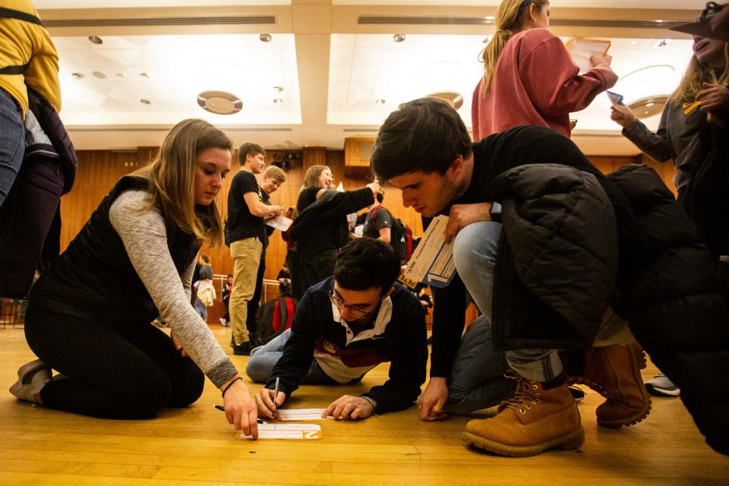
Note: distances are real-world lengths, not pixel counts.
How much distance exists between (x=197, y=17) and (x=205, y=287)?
355 centimetres

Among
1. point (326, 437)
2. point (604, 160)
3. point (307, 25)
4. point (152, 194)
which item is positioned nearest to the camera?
point (326, 437)

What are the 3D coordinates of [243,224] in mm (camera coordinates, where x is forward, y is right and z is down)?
(2869, -789, -121)

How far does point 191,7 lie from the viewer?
12.2ft

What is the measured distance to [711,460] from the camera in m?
0.90

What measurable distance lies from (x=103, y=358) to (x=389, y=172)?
926mm

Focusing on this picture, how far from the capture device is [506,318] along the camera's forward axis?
822 mm

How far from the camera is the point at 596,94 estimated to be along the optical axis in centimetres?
144

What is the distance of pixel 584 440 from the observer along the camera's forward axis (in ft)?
3.25

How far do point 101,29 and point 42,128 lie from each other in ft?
12.0

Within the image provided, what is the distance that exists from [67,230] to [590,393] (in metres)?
8.40

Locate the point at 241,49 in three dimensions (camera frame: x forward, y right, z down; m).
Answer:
(4.63, -1.29, -2.03)

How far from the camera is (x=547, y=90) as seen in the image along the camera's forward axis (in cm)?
137

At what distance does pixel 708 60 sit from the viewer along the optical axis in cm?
151

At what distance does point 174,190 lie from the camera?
123 cm

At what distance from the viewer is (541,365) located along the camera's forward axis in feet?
3.05

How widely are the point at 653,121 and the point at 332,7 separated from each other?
530cm

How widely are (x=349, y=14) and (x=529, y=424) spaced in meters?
3.72

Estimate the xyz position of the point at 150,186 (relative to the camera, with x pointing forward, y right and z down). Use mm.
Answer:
(1251, -607, -161)

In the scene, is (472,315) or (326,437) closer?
(326,437)

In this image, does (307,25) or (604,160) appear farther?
(604,160)

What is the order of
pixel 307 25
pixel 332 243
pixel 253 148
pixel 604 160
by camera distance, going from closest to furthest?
1. pixel 332 243
2. pixel 253 148
3. pixel 307 25
4. pixel 604 160
